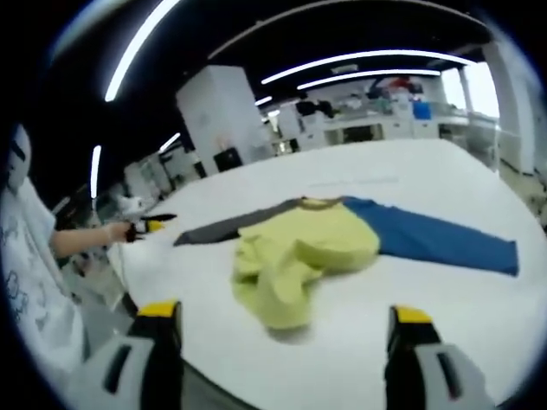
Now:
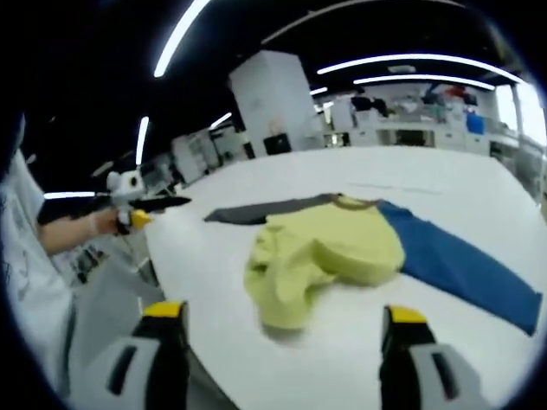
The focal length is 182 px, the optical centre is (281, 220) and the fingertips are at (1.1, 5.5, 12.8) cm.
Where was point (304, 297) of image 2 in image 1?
[302, 295]
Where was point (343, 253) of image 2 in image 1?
[325, 248]
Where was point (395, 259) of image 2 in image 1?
[371, 244]
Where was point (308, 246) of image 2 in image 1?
[293, 247]
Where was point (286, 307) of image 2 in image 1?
[289, 308]
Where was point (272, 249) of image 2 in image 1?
[254, 258]
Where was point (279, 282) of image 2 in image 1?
[276, 286]
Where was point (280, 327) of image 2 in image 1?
[285, 328]
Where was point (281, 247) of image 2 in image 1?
[264, 255]
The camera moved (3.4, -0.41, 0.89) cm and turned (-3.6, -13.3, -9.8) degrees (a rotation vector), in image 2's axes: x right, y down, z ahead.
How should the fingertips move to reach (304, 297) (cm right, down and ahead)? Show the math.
In image 1: (302, 295)
Lens distortion: small
Without the rotation = (302, 295) rotated by (3.6, 13.3, 9.8) degrees = (333, 291)
Parallax in x = 333 − 304 = 29 px
Pixels from centre = 333 − 281 = 52 px
Depth = (focal length × move right − pixels from centre × move ahead) / parallax = (182 × 3.4 − 52 × 0.89) / 29 = (618.8 − 46.28) / 29 = 572.52 / 29 = 19.7 cm
Right of the camera ≈ 2.6 cm
Down from the camera ≈ 8.9 cm
From the fingertips = (right, down, depth) − fingertips = (2.6, 8.9, 19.7) − (1.1, 5.5, 12.8) = (1.5, 3.4, 6.9) cm
Between the fingers? no
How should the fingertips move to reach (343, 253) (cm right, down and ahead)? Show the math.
In image 1: (325, 248)
Lens distortion: small
Without the rotation = (325, 248) rotated by (3.6, 13.3, 9.8) degrees = (367, 250)
Parallax in x = 367 − 343 = 24 px
Pixels from centre = 367 − 281 = 86 px
Depth = (focal length × move right − pixels from centre × move ahead) / parallax = (182 × 3.4 − 86 × 0.89) / 24 = (618.8 − 76.54) / 24 = 542.26 / 24 = 22.6 cm
Right of the camera ≈ 8.1 cm
Down from the camera ≈ 4.4 cm
From the fingertips = (right, down, depth) − fingertips = (8.1, 4.4, 22.6) − (1.1, 5.5, 12.8) = (7.0, -1.1, 9.8) cm
Between the fingers? no
